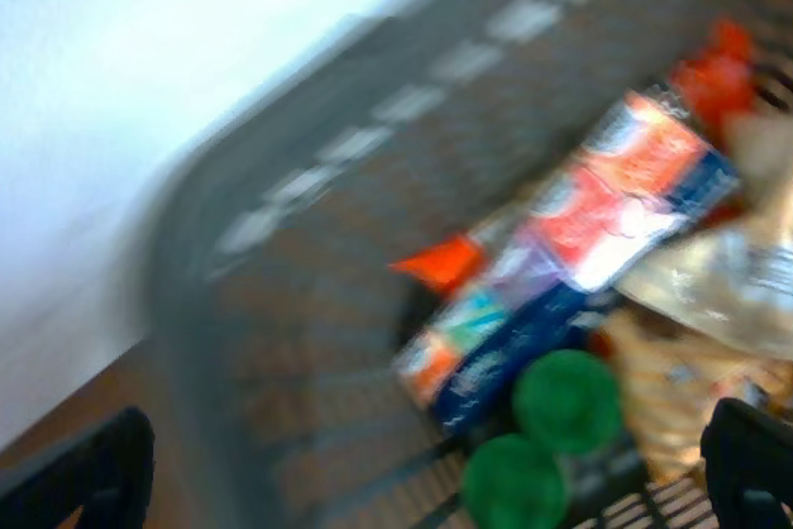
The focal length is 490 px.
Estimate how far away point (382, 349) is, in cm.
45.4
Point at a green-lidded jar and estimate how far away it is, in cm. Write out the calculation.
Position in the image: (512, 484)
Edge pixels: (463, 481), (563, 481)
Span in the image = 563 - 463 = 100 px
Physical span ≈ 6.8 cm
Depth = focal length × physical span / span in the image = 490 × 6.8 / 100 = 33.3 cm
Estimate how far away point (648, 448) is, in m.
0.329
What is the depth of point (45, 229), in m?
0.380
